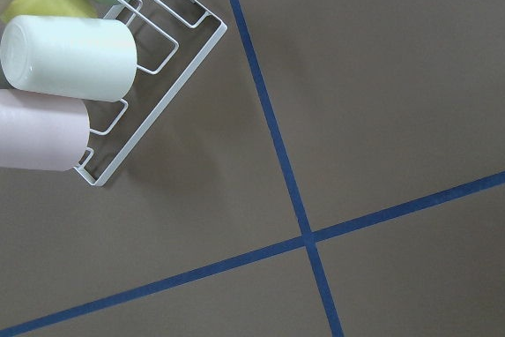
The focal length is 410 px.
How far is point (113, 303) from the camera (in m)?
0.423
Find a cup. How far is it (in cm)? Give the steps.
Position in the image: (83, 58)
Edge pixels: (66, 95), (70, 17)
Size in pixels = √((70 − 66)² + (95 − 17)²) = 78 px
Physical size ≈ 6.3 cm
Depth = focal length × physical size ÷ size in pixels = 410 × 6.3 ÷ 78 = 33.1 cm
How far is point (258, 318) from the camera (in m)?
0.384
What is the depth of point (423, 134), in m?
0.378
